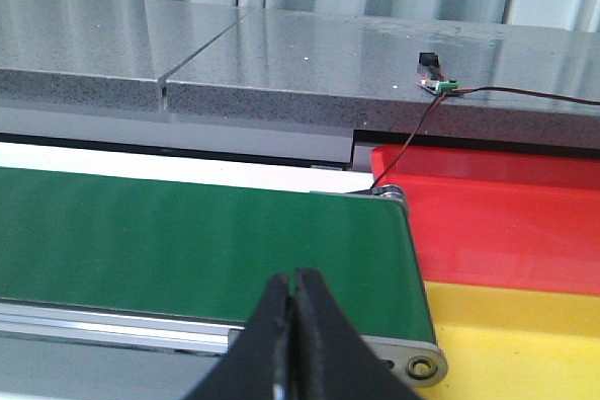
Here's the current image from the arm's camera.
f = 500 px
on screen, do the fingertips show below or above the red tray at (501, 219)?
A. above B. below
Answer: B
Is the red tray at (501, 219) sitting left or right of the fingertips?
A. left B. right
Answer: B
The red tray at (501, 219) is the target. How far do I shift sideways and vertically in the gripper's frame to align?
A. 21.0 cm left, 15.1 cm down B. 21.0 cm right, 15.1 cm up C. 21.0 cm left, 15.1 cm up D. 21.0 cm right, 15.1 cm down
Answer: D
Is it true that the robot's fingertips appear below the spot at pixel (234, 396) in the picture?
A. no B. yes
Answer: A
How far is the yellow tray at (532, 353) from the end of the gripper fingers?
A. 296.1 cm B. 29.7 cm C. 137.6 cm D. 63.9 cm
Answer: B
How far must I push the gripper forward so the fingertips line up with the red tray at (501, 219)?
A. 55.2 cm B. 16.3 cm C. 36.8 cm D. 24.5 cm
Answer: C
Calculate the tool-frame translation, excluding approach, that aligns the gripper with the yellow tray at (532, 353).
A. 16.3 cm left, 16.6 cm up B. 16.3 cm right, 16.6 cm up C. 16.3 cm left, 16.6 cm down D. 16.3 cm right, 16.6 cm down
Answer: D
